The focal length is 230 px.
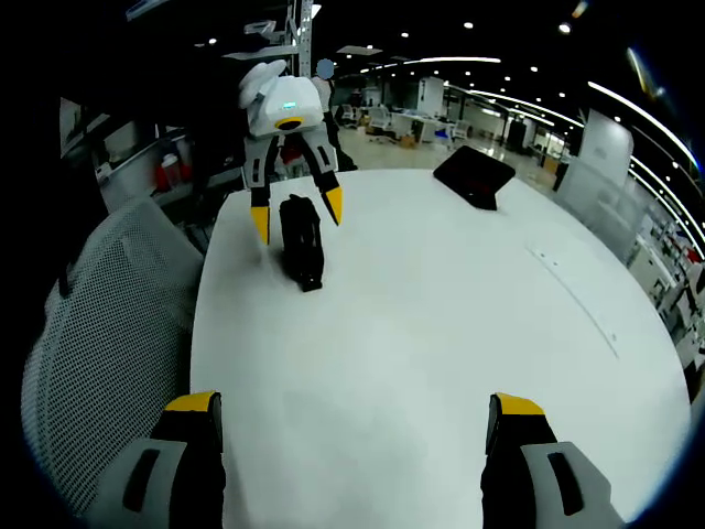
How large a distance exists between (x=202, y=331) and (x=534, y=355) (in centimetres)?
39.2

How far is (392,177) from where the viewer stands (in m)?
0.549

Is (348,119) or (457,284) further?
(348,119)

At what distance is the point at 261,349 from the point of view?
8.42 inches

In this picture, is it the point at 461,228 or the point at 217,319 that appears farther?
the point at 461,228

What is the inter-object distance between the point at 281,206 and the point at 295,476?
0.959ft

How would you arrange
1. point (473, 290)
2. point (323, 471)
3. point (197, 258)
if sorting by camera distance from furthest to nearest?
point (197, 258) → point (473, 290) → point (323, 471)

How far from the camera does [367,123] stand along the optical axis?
3.801 m

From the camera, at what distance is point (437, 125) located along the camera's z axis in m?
3.537

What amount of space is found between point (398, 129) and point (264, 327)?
4504 mm

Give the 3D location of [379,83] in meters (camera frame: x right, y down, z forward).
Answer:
(0.555, -4.526, 3.922)

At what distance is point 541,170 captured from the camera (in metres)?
3.475

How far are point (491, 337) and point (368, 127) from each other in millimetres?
4613

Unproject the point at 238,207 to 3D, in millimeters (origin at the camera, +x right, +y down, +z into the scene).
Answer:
(-248, -154, 434)

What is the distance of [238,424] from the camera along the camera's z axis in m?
0.156

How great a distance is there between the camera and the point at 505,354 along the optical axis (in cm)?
21.3

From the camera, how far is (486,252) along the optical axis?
1.123ft
